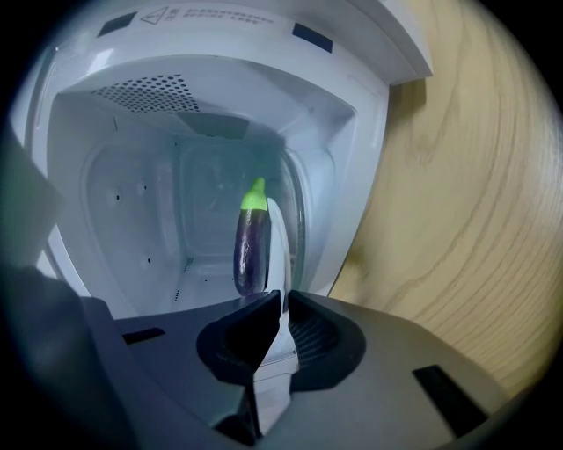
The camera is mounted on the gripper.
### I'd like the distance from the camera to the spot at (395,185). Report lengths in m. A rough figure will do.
0.08

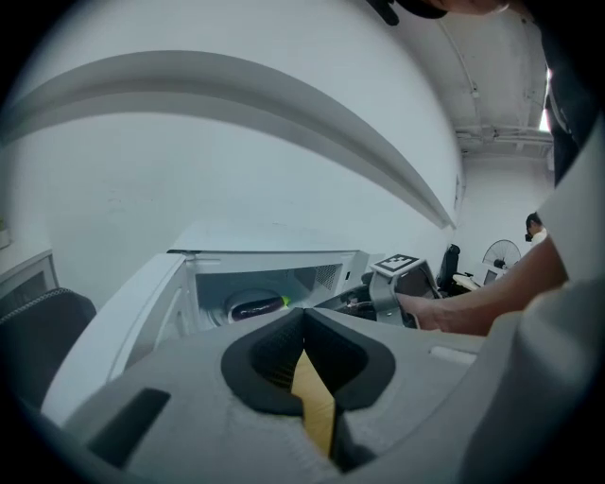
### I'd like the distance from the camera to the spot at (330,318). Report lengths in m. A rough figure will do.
0.09

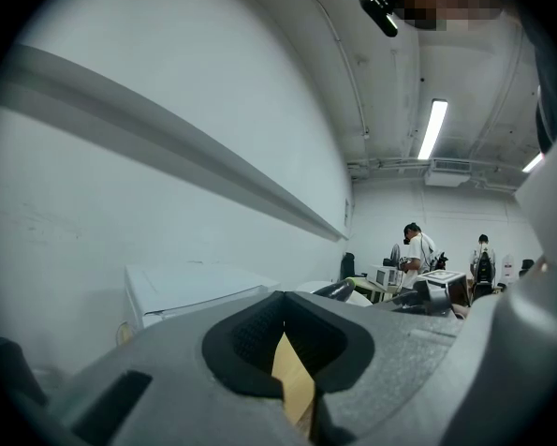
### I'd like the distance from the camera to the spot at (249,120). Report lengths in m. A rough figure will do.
0.59

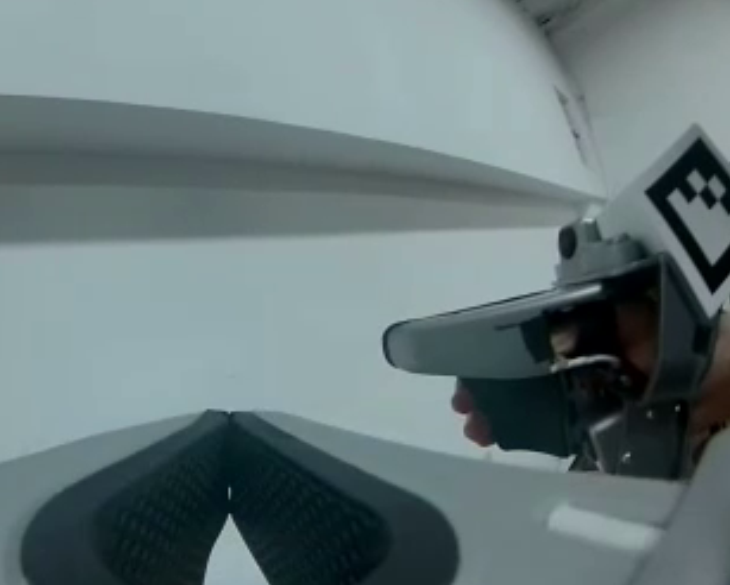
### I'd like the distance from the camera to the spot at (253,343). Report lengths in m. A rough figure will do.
0.60

